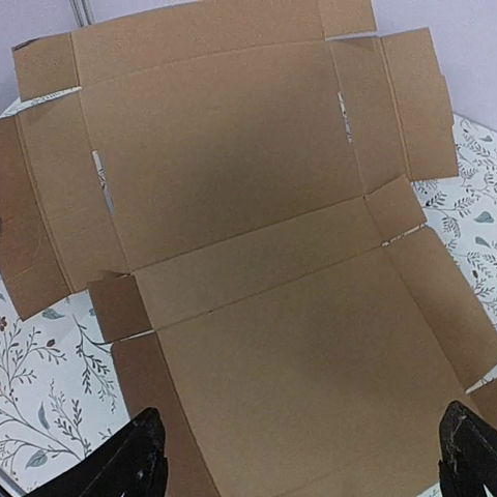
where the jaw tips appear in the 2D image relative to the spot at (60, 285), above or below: below
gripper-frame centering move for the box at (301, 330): 4mm right, 121mm down
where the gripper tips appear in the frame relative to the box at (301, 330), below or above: below
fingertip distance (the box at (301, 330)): 234mm
